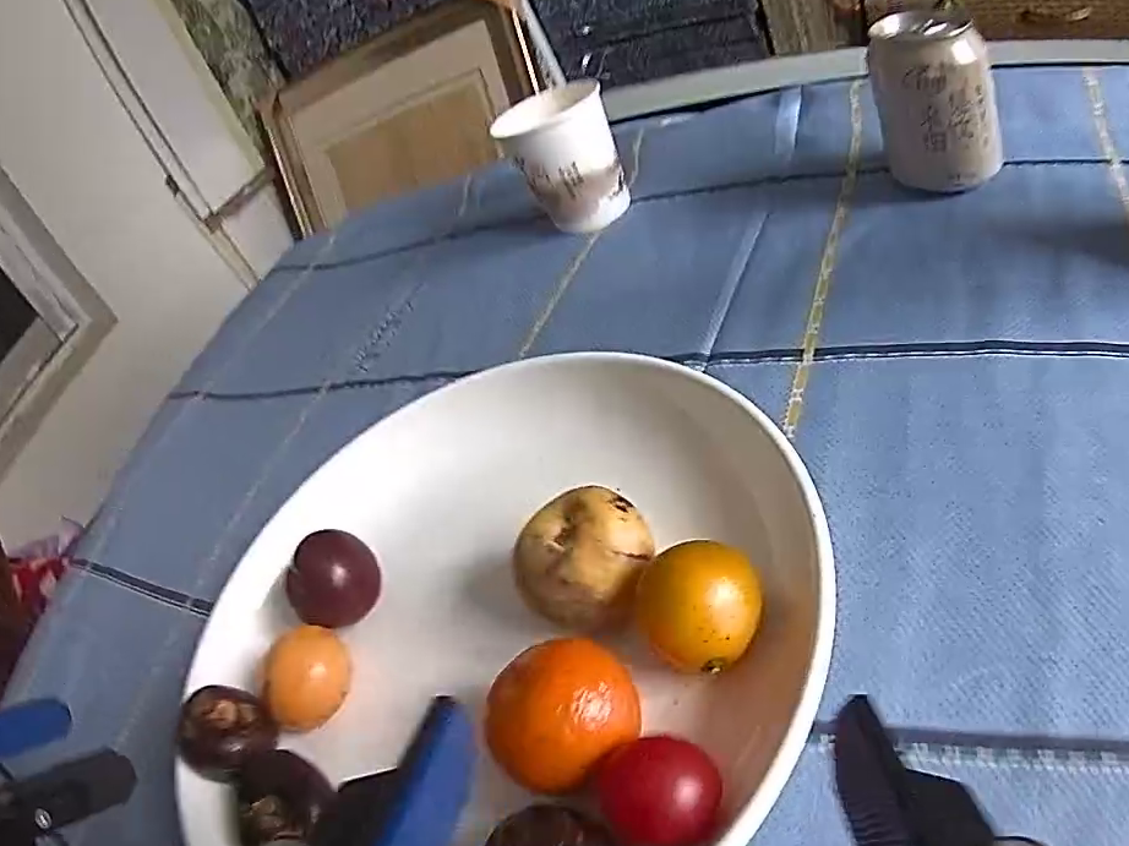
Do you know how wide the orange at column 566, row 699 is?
Around 4.5 centimetres
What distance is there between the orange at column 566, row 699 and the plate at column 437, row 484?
Around 16.0 centimetres
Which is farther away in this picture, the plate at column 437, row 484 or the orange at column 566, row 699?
The plate
